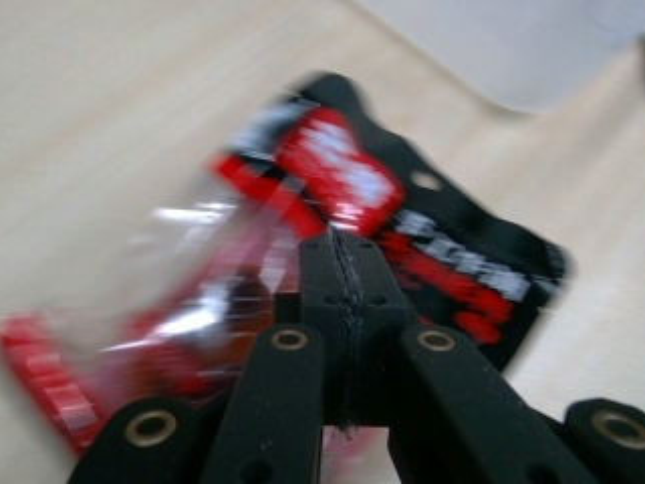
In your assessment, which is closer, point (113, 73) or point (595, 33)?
point (113, 73)

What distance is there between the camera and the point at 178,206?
0.508 feet

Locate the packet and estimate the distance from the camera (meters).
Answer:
(394, 232), 0.147 meters

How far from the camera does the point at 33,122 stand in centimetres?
16.1

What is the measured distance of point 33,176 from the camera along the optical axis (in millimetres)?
153

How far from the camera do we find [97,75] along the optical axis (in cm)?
17.2

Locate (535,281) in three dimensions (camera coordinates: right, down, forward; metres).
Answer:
(0.069, 0.013, 0.147)

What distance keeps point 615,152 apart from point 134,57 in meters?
0.203

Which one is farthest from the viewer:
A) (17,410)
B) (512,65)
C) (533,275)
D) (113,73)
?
(512,65)

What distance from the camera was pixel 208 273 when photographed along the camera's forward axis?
145 millimetres

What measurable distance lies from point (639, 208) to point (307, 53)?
5.81 inches

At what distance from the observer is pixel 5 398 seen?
0.125m

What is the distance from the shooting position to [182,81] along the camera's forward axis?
0.175 metres

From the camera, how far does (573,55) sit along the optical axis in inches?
8.02

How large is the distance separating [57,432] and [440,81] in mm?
191

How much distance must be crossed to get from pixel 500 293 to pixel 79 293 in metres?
0.137

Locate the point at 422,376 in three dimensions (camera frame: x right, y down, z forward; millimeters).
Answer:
(14, 19, 64)

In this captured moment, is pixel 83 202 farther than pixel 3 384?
Yes
